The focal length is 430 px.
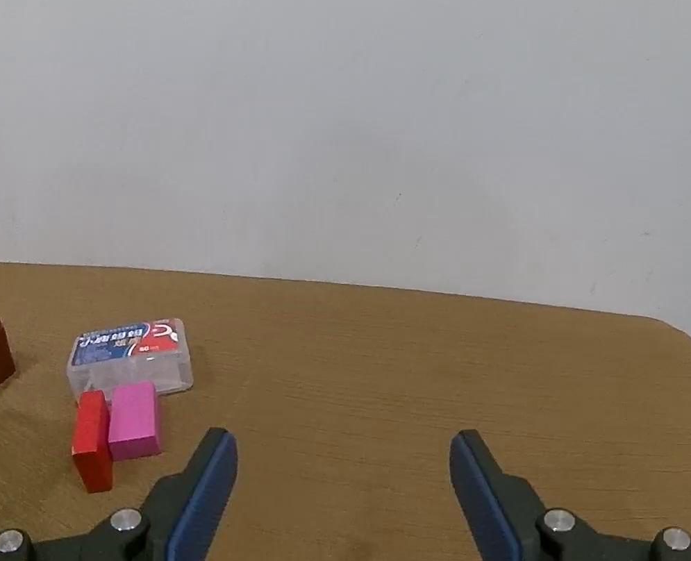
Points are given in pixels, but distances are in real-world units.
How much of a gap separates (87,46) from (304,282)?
433 mm

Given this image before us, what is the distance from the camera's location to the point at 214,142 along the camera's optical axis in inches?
18.02

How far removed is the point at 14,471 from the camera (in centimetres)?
19.0

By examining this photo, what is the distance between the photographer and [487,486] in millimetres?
82

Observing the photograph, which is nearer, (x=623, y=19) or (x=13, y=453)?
(x=13, y=453)

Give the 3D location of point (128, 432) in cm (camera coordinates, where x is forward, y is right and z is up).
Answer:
(22.2, -13.2, -8.9)

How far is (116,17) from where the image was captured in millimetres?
406

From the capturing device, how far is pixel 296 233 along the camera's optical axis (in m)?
0.48

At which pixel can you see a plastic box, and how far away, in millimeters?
(132,362), 265 millimeters

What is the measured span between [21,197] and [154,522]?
2.149 ft

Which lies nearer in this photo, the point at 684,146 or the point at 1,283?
the point at 684,146

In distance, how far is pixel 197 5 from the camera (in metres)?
0.39

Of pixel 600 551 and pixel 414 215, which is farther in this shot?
pixel 414 215

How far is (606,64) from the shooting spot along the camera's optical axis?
0.34 m

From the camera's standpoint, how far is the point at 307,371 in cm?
31.5

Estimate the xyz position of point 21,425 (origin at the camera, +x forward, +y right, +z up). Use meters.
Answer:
(0.228, -0.235, -0.098)

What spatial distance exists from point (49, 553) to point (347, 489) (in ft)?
0.59

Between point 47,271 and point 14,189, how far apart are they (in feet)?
0.54

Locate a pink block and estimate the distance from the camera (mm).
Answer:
(133, 419), 233 mm

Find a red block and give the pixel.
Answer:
(92,441)
